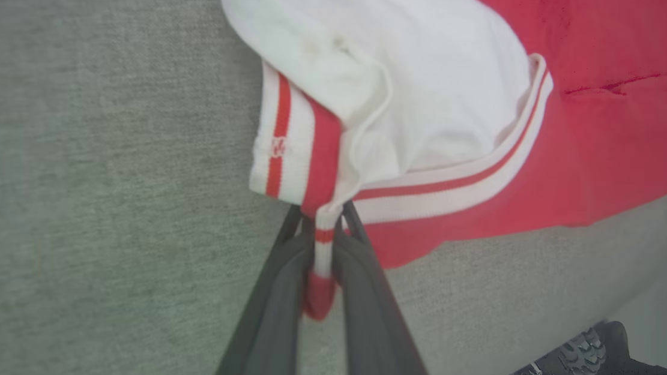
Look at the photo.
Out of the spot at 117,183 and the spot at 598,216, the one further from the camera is the spot at 598,216.
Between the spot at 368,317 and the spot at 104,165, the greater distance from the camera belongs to the spot at 104,165.
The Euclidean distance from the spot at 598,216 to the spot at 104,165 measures 265 mm.
